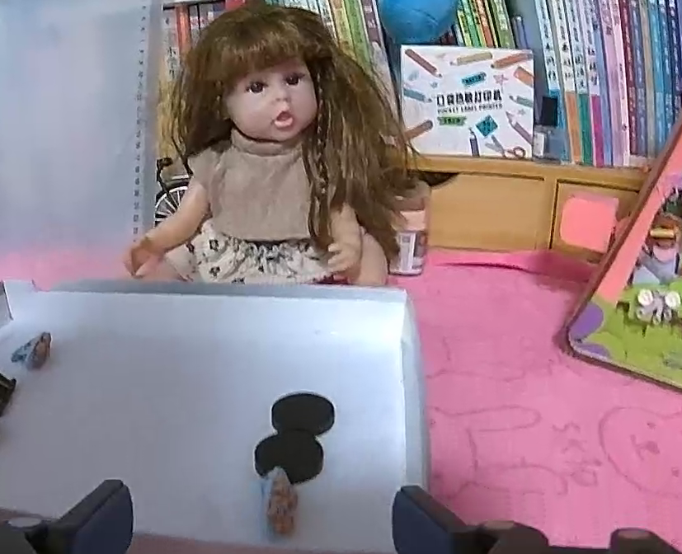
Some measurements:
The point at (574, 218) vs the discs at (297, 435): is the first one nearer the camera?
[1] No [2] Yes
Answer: 1
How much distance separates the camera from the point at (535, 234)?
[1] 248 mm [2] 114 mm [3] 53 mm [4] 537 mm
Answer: 4
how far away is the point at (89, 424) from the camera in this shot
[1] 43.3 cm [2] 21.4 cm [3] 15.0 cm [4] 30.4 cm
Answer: 4
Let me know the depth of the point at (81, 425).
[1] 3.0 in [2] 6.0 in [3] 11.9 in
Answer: 3
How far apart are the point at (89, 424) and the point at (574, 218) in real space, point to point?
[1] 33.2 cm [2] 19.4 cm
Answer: 1
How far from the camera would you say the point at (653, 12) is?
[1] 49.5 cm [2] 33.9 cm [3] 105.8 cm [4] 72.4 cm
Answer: 1
